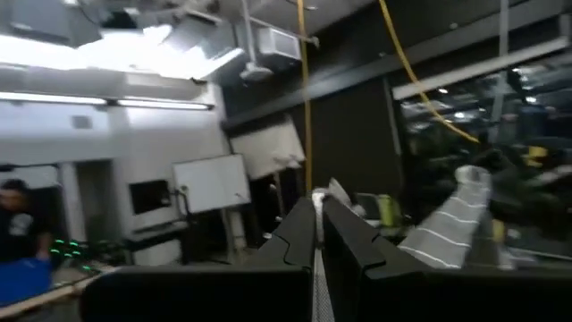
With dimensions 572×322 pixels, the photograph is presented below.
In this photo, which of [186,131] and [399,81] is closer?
[399,81]

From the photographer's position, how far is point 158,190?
119.13 inches

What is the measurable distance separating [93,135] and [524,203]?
380.1 centimetres

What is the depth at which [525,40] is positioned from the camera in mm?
2041

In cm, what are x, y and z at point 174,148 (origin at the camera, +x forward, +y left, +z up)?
(363.5, 143.2, 20.6)

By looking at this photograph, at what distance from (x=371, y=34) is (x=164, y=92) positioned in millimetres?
2487

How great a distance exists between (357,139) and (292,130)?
0.734 metres

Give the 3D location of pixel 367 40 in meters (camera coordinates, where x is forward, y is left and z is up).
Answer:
(2.701, -0.744, 1.160)

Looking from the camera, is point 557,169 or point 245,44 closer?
point 557,169

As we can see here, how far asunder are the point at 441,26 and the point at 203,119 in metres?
2.852

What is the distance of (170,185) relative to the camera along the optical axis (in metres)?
3.089

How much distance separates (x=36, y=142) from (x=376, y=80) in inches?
135.52

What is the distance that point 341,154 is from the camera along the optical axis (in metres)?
2.782

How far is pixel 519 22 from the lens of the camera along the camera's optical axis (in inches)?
79.97

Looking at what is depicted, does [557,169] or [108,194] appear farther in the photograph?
[108,194]

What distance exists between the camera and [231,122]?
3.693m

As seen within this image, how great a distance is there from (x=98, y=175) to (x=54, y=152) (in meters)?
0.464

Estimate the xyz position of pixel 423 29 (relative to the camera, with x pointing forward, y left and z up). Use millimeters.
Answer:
(2427, -1140, 1144)

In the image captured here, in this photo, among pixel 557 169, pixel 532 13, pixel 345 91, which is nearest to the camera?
pixel 557 169

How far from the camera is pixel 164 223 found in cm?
303.9

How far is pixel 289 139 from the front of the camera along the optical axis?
3135 mm

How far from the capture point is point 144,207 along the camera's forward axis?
2.938 metres

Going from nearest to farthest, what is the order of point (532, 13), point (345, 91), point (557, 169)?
point (557, 169), point (532, 13), point (345, 91)
